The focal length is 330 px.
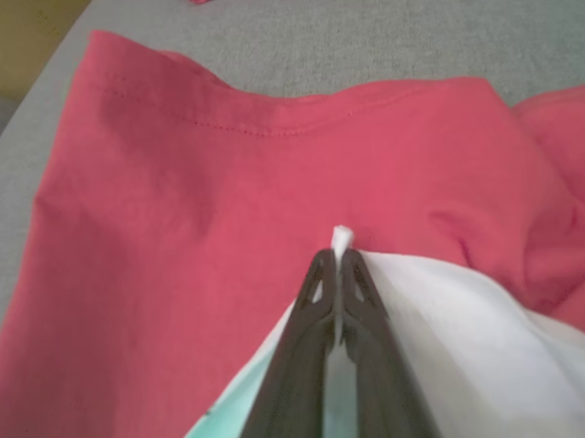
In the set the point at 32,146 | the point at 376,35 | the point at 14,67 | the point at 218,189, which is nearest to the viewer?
the point at 218,189

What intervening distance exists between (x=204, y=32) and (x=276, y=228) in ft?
0.551

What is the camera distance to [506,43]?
0.507 feet

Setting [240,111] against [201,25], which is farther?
[201,25]

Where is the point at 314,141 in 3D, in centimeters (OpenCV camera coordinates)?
(1.0, -3.3, 14.1)

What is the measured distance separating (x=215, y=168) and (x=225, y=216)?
2.2 centimetres

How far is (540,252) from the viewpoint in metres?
0.085

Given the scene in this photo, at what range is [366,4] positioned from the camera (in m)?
0.195

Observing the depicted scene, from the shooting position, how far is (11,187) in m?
0.207

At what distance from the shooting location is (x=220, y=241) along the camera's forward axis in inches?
5.02

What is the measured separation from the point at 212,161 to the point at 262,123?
0.028 meters

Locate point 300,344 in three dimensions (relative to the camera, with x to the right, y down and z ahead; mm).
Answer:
(2, 27, 70)

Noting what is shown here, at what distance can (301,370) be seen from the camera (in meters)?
0.065

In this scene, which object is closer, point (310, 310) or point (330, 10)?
point (310, 310)

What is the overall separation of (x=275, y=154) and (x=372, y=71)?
0.069 metres

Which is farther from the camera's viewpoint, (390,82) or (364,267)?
(390,82)

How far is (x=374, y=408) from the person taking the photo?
5.7 cm

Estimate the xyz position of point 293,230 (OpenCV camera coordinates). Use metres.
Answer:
(0.001, 0.004, 0.122)

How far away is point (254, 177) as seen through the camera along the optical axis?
0.457 ft

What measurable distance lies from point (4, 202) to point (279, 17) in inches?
7.67

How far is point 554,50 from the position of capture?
147 mm

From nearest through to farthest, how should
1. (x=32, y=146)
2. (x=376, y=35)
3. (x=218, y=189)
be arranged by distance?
(x=218, y=189) → (x=376, y=35) → (x=32, y=146)
